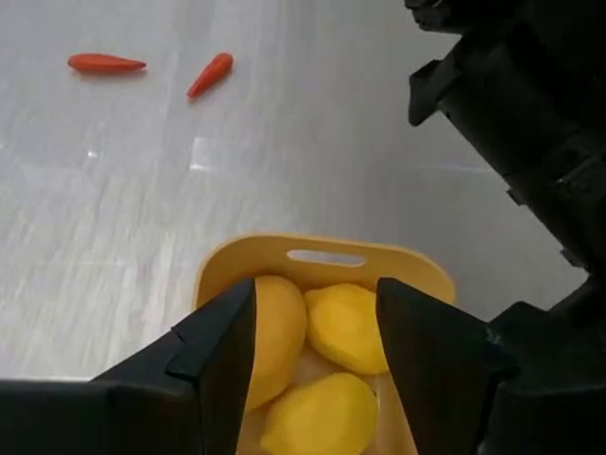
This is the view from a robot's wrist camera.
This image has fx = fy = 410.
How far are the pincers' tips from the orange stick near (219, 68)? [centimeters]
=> 29.2
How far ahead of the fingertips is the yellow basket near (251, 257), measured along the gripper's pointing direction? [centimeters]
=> 12.6
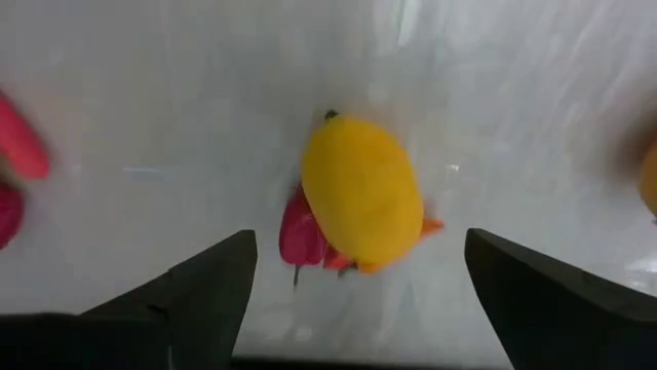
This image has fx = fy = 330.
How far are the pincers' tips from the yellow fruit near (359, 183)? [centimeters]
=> 2.1
